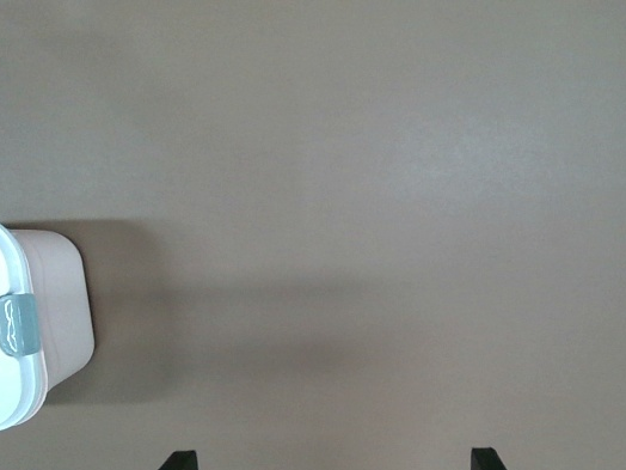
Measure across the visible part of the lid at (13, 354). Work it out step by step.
Physical span ≈ 20.8 cm
Edge pixels: (13, 237), (13, 425)
Span in the image = 425 − 237 = 188 px
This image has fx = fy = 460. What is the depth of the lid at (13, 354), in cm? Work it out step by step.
Distance = focal length × physical span / span in the image = 460 × 20.8 / 188 = 50.9 cm
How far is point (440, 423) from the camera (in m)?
0.64
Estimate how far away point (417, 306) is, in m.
0.61
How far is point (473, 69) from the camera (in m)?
0.56
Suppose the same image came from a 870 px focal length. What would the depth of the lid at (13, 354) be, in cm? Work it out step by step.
Distance = focal length × physical span / span in the image = 870 × 20.8 / 188 = 96.3 cm
